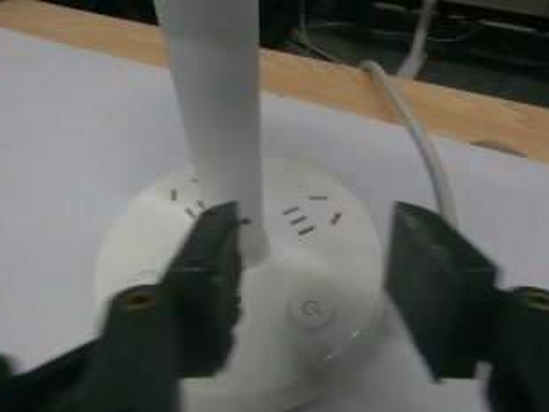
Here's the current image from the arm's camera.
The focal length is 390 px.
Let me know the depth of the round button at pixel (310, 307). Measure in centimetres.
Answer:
13.8
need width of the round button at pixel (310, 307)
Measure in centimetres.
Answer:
1.6
